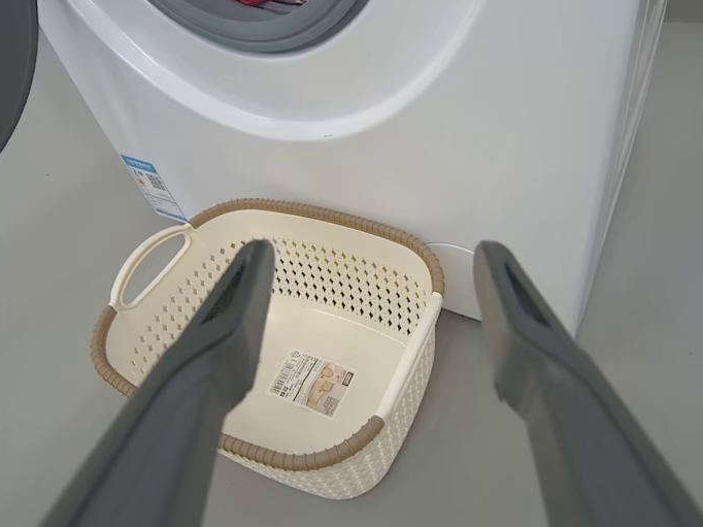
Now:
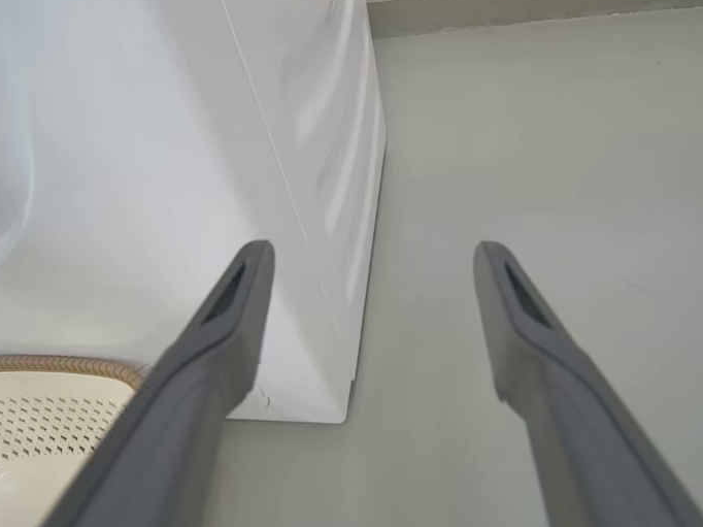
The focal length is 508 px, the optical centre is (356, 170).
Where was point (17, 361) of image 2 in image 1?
[326, 213]
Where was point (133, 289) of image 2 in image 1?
[466, 173]
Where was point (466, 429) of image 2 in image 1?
[692, 396]
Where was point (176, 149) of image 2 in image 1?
[593, 57]
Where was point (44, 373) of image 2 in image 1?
[344, 229]
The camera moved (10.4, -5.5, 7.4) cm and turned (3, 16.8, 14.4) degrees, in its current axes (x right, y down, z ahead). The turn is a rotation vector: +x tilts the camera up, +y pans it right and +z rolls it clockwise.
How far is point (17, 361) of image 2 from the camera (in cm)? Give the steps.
In image 1: (326, 213)
Lens distortion: too large to triangulate
Depth ≈ 36.8 cm
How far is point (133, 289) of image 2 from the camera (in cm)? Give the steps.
In image 1: (466, 173)
Lens distortion: small
Corrected for the turn = (466, 173) rotated by (-3, -16.8, -14.4) degrees = (317, 191)
Parallax in x = 317 − 133 = 184 px
Pixels from centre = 317 − 356 = -39 px
Depth = (focal length × move right − pixels from centre × move ahead) / parallax = (508 × 10.4 − (-39) × 7.4) / 184 = (5283.2 − (-288.6)) / 184 = 5571.8 / 184 = 30.3 cm
